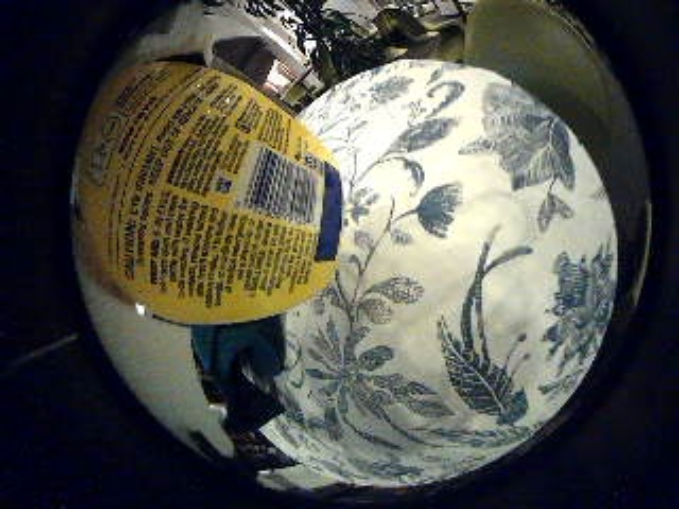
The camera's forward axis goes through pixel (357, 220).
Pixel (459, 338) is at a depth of 66 millimetres.
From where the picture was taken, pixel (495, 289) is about 65 millimetres away.
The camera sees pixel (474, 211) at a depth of 87 millimetres.
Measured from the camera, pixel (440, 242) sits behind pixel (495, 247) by 21 millimetres.
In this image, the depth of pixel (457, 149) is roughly 106 millimetres.
